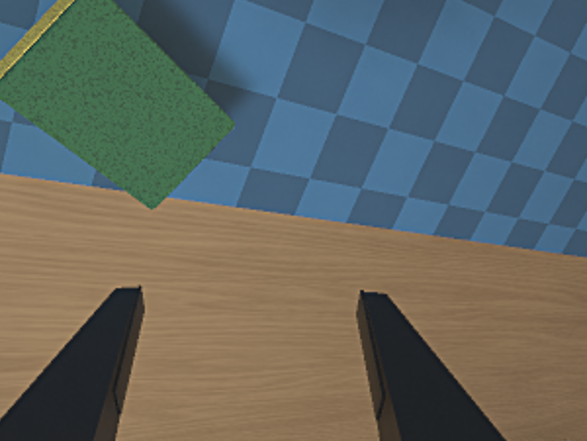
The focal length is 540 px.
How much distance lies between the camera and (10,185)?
972mm

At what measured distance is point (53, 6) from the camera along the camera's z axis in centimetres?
25.7

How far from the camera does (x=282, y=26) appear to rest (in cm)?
33.1

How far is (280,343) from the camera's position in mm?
1564

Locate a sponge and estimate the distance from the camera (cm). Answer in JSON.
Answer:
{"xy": [110, 95], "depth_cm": 26.5}

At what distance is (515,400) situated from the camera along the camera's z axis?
2460 millimetres

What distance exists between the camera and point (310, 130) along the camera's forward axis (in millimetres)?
382

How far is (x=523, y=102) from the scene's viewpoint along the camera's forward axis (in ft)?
1.560

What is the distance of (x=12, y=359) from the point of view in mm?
1168
